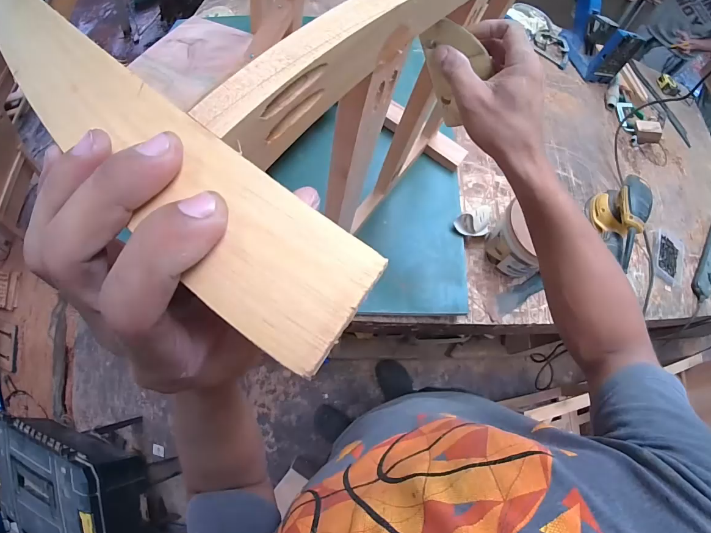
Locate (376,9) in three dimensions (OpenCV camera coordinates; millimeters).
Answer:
(4, -112, 138)

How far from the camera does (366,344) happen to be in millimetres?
1152

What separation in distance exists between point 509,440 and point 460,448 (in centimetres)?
5.1

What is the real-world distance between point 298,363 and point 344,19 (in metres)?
0.132

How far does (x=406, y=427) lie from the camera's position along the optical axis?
383 mm

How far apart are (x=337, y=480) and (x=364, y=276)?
0.306 meters

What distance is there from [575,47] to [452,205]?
0.758 metres

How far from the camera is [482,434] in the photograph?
0.287 m

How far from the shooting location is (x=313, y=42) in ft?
0.414

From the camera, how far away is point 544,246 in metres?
0.307

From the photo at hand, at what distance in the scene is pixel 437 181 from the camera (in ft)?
2.051

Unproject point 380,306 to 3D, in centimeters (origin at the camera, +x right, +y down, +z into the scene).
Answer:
(3.8, 6.1, 57.9)

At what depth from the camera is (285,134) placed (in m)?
0.146

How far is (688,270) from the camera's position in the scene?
0.675m

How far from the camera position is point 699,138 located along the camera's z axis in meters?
0.858

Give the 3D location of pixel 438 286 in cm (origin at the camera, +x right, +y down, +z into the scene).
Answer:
(12.5, 3.1, 56.0)

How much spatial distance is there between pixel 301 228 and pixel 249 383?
1.367 metres
